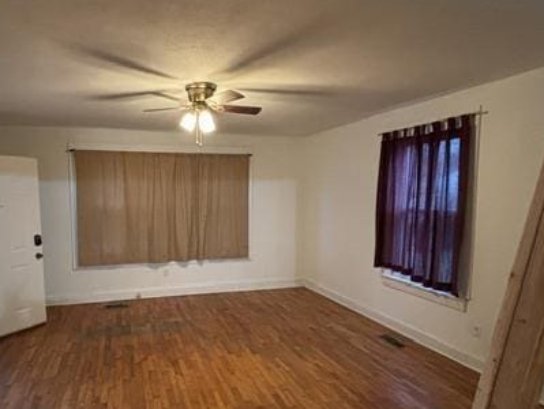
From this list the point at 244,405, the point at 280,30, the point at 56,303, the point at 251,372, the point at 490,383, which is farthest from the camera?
the point at 56,303

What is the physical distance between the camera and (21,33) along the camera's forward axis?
67.9 inches

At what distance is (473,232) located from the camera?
10.9 feet

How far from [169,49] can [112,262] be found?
335 centimetres

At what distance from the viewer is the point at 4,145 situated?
13.2 feet

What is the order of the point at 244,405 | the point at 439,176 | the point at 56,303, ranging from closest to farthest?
1. the point at 244,405
2. the point at 439,176
3. the point at 56,303

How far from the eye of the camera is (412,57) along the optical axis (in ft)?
8.33

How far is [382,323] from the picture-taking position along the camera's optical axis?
421cm

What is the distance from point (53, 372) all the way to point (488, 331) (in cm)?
356

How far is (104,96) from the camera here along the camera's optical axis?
2925mm

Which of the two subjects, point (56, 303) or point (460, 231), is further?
point (56, 303)

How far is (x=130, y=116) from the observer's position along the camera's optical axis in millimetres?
3769

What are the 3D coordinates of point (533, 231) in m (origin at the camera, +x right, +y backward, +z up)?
(0.84, -1.37, -0.10)

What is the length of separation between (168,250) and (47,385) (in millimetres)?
2511

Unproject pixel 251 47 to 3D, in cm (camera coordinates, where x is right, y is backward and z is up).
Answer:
(-14, -212, 89)

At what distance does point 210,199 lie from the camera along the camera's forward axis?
5.10 metres

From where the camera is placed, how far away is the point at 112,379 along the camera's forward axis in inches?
104

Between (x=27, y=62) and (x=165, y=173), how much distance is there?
9.02 ft

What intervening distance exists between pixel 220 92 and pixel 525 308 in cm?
235

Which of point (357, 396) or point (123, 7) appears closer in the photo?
point (123, 7)

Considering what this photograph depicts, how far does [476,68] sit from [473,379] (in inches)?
92.1

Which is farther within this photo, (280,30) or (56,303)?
(56,303)

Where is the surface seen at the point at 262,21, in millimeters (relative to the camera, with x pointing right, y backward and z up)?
(-69, -1836, 883)
